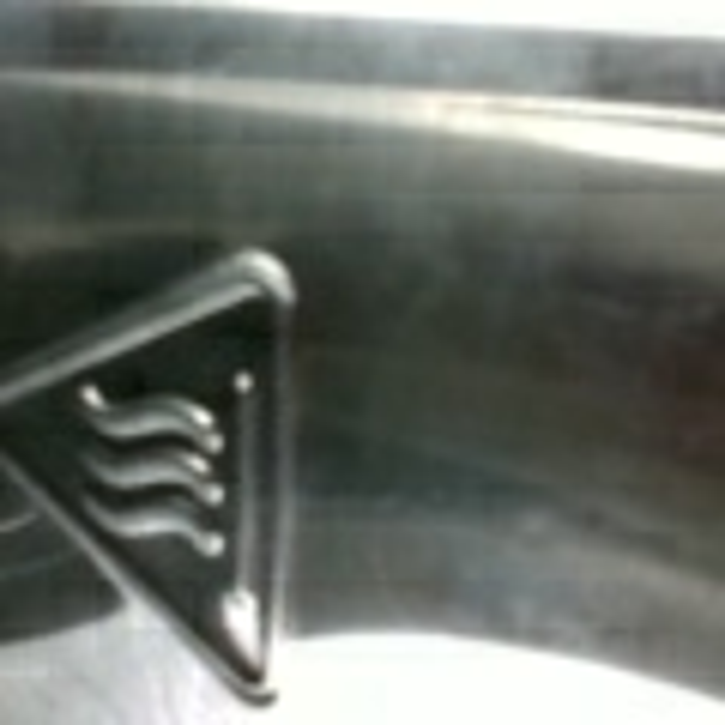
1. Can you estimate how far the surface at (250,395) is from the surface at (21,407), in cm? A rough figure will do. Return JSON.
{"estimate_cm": 2}
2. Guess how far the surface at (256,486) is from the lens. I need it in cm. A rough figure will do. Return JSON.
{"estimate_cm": 6}
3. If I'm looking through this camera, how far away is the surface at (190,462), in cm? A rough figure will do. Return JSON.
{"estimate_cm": 6}
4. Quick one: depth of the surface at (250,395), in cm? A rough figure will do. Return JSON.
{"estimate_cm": 6}
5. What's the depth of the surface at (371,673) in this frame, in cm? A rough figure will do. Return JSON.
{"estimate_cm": 6}
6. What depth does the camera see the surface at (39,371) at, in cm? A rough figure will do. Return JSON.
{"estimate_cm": 7}
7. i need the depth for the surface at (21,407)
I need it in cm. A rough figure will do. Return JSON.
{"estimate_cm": 7}
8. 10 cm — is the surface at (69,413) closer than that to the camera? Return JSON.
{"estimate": true}
